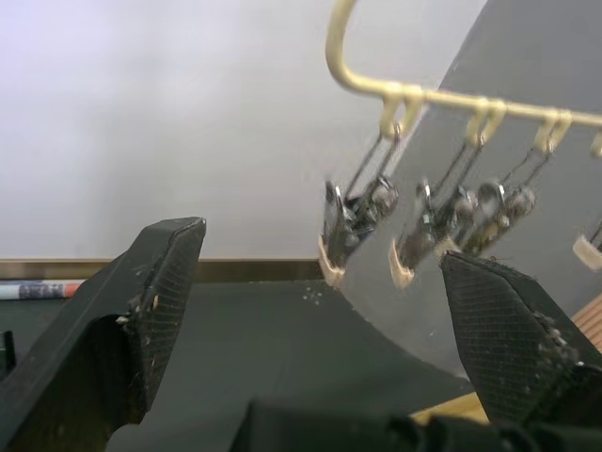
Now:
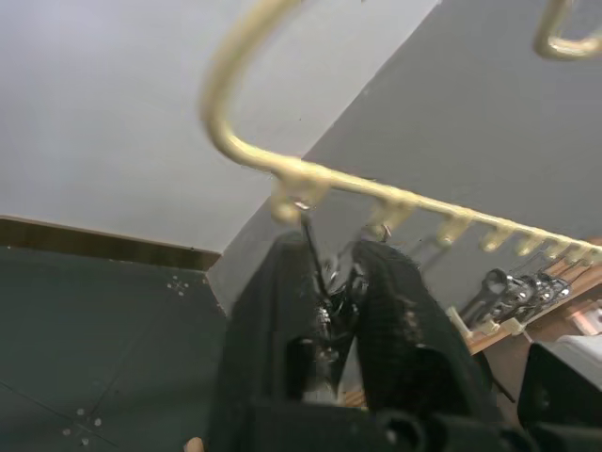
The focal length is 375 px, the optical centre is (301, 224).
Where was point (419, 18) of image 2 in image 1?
out of view
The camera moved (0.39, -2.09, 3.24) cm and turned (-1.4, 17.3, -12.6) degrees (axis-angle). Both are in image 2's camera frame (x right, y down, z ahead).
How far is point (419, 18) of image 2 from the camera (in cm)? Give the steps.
Same point in image 1: out of view, so can't triangulate
Depth by eye ≈ 91.6 cm
